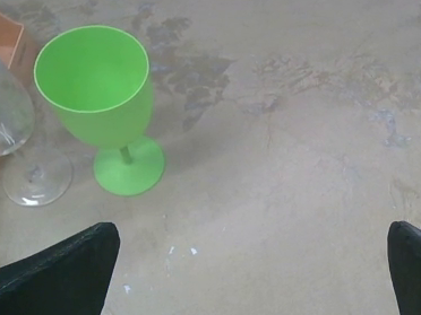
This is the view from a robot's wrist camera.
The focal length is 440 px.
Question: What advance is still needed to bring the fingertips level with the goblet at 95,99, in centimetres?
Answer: 22.3 cm ahead.

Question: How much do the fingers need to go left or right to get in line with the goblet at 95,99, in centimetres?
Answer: That's 15.2 cm left.

